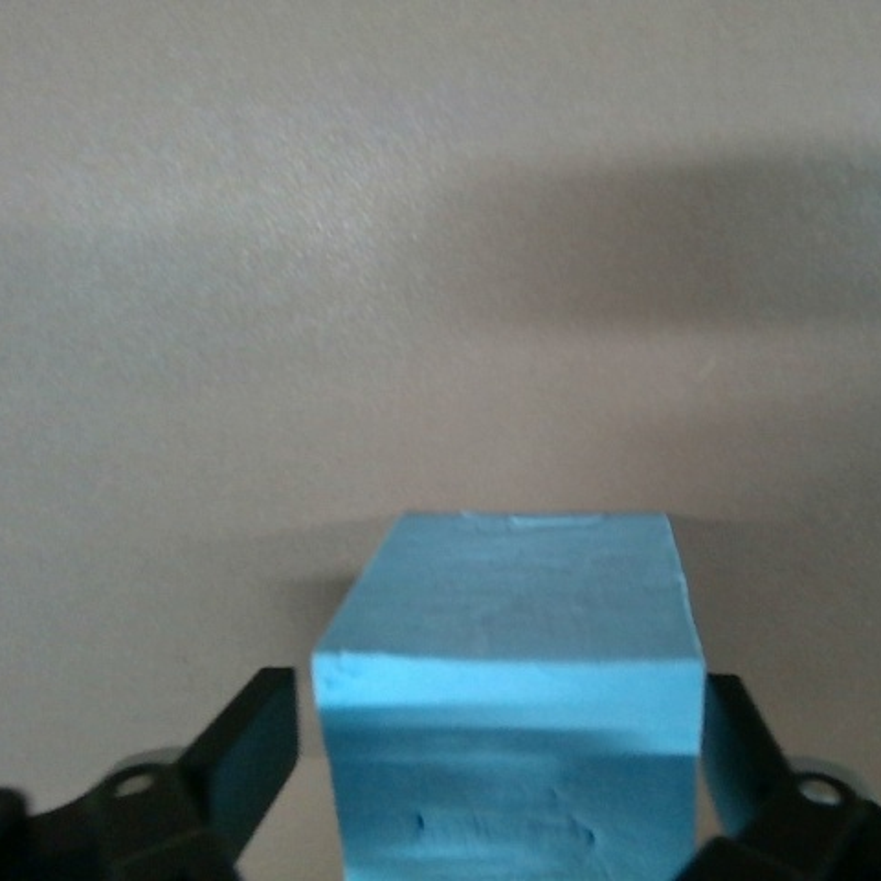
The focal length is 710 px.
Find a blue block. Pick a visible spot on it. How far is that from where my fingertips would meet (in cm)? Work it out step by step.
Where the fingertips would meet: at (500, 717), depth ≈ 16.4 cm
Blue block: at (509, 661), depth ≈ 10.0 cm
Ahead = object depth - fingertip depth = 10.0 - 16.4 = -6.4 cm
Right of the fingertips ≈ 0.5 cm
Down from the fingertips ≈ -3.2 cm
Distance = √(ahead² + right² + down²) = √((-6.4)² + 0.5² + (-3.2)²) = 7.2 cm
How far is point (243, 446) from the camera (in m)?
0.153
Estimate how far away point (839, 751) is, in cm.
16.6
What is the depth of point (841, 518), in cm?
15.0
